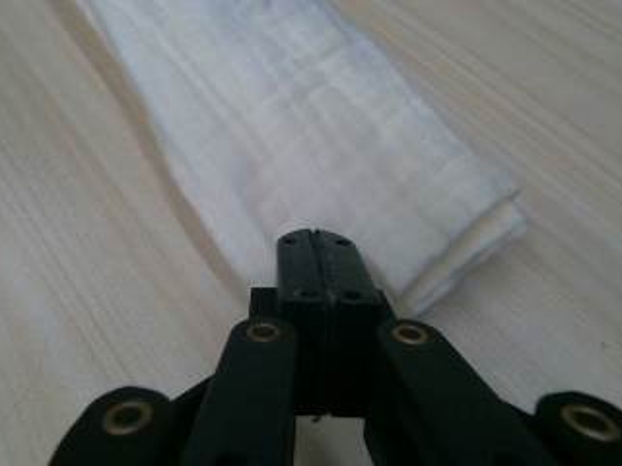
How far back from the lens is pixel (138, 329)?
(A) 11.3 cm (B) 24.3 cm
(A) 11.3 cm
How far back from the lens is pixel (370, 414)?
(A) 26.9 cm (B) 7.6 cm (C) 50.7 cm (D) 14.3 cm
(B) 7.6 cm
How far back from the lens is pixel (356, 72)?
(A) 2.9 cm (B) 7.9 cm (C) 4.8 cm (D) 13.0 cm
(D) 13.0 cm
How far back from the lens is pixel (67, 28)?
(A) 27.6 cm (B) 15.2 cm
(B) 15.2 cm
